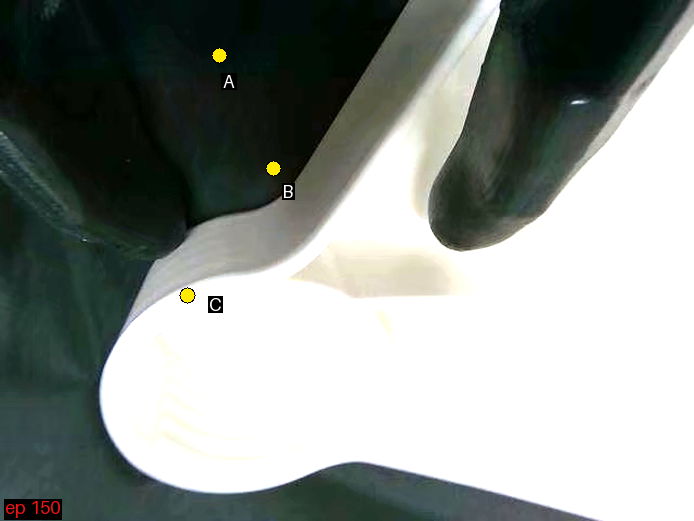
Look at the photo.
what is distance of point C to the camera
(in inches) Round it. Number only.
3
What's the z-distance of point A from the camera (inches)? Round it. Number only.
4
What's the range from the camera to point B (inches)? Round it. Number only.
4
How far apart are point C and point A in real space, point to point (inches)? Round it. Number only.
2
